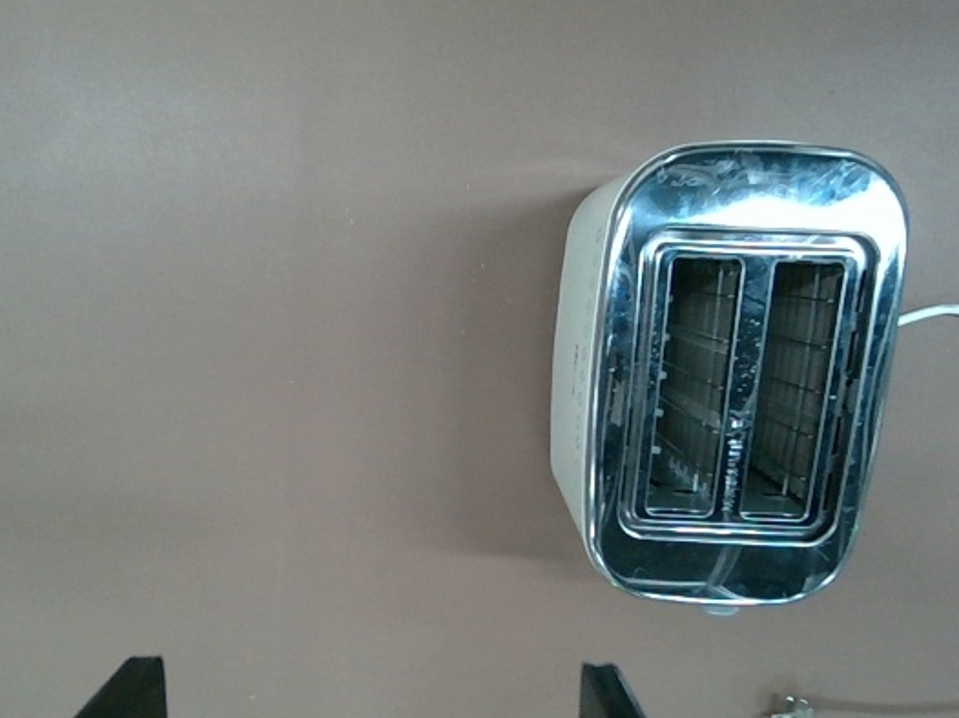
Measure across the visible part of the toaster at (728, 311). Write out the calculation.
True size ≈ 24.5 cm
Endpoints: (699, 601), (745, 142)
Size in the image = √((745 − 699)² + (601 − 142)²) = 461 px
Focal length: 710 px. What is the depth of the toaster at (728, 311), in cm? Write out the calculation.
Distance from the camera = focal length × true size ÷ size in the image = 710 × 24.5 ÷ 461 = 37.7 cm
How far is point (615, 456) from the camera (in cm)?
38.2
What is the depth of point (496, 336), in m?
0.553
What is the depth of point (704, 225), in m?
0.353
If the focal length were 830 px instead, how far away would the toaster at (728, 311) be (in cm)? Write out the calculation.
Distance from the camera = focal length × true size ÷ size in the image = 830 × 24.5 ÷ 461 = 44.1 cm
